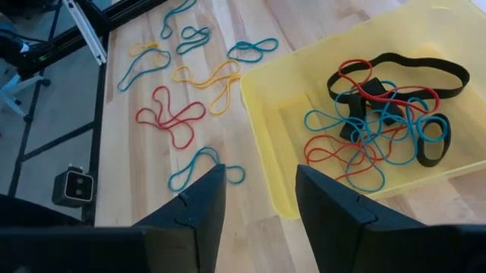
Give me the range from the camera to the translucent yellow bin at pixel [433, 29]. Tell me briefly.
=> The camera is 11.7 inches from the translucent yellow bin at pixel [433, 29].
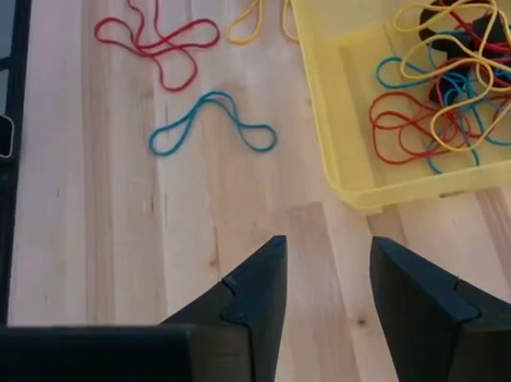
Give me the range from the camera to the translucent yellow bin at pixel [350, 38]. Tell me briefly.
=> The camera is 12.4 inches from the translucent yellow bin at pixel [350, 38].
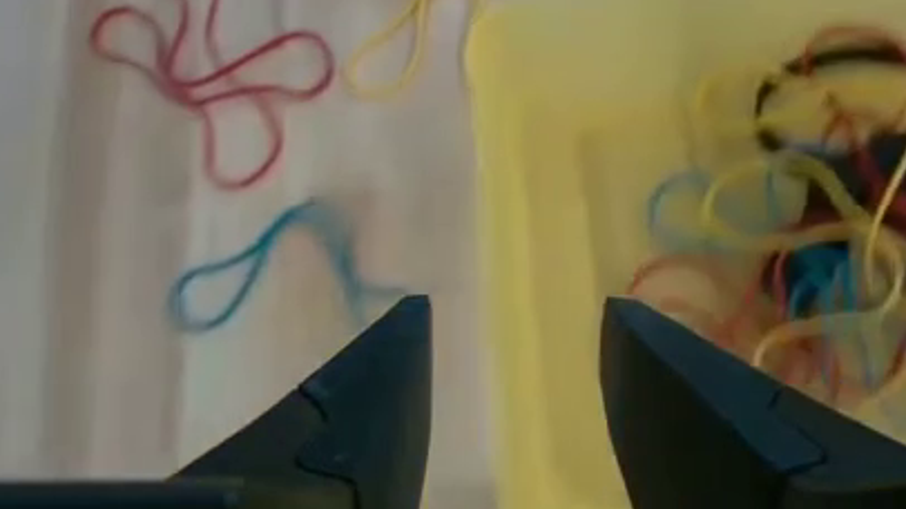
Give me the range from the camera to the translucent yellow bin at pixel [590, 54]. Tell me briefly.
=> The camera is 11.1 inches from the translucent yellow bin at pixel [590, 54].
